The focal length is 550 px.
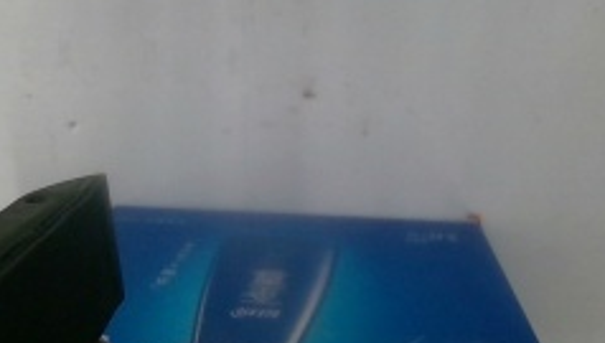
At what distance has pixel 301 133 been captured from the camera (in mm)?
355

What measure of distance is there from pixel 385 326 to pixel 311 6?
0.632 feet

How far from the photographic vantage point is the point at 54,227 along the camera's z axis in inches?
3.02

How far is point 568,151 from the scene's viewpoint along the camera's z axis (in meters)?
0.340

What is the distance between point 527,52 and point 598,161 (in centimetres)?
8.5

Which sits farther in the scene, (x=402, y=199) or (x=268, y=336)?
(x=402, y=199)

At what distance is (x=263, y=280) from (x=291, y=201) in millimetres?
98

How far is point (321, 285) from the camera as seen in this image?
27.5cm

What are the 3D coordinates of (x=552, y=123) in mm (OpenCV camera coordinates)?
(157, -30, 336)

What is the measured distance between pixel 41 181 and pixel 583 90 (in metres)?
0.358

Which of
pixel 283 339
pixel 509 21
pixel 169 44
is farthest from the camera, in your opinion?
pixel 169 44

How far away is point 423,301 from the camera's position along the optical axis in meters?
0.262

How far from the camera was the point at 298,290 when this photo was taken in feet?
0.884

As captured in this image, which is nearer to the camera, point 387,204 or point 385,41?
point 385,41

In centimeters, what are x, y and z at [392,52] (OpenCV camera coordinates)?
(5.5, -7.3, 33.4)

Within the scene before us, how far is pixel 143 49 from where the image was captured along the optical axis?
1.148 feet

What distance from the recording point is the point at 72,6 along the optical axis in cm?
34.7

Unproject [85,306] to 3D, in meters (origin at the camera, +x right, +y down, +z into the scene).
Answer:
(-0.032, 0.020, 0.084)

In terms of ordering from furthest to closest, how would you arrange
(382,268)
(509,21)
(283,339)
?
1. (509,21)
2. (382,268)
3. (283,339)

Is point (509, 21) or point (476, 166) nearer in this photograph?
point (509, 21)

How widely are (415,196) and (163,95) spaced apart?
17.5 cm

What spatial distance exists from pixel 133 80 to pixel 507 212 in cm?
25.6

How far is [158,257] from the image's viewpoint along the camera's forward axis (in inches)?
11.92
